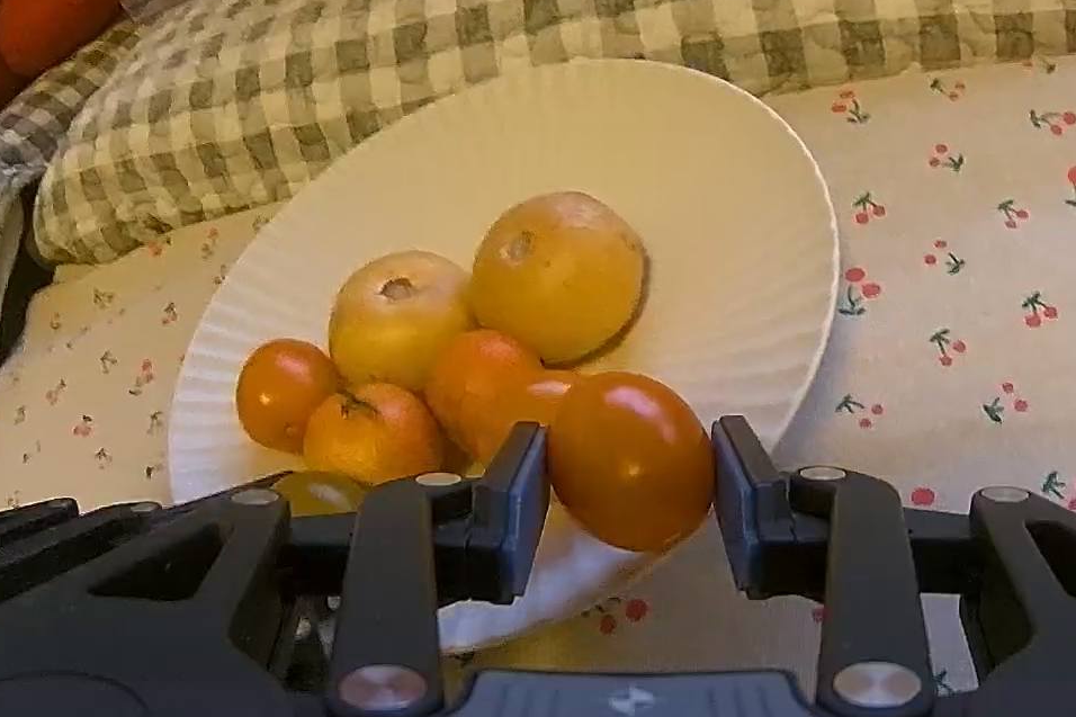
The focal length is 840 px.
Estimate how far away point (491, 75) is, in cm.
34.0
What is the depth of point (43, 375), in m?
0.362
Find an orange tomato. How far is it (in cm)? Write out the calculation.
Pixel: (631, 471)
Edge pixels: (630, 374), (630, 549)
Span in pixels = 549 - 374 = 175 px
True span ≈ 3.0 cm
Depth = focal length × true span / span in pixels = 840 × 3.0 / 175 = 14.4 cm
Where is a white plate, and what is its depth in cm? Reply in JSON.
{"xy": [725, 197], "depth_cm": 24.6}
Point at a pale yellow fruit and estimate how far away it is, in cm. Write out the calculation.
Pixel: (556, 268)
Edge pixels: (488, 232), (633, 318)
Span in pixels = √((633 - 488)² + (318 - 232)²) = 169 px
True span ≈ 4.9 cm
Depth = focal length × true span / span in pixels = 840 × 4.9 / 169 = 24.4 cm
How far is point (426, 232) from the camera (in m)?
0.295
